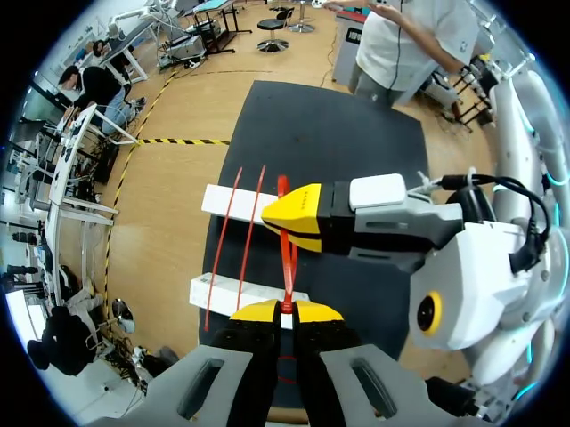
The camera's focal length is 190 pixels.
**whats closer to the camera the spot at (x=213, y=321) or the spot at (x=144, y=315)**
The spot at (x=213, y=321)

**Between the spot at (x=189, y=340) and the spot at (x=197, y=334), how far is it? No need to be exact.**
12 cm

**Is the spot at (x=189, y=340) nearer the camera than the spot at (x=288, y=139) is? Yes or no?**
No

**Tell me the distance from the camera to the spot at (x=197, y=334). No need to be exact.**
116 cm

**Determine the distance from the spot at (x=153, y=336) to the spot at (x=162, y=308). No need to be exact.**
39 cm

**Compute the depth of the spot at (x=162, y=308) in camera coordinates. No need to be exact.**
118 cm

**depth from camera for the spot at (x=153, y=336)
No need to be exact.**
114 cm

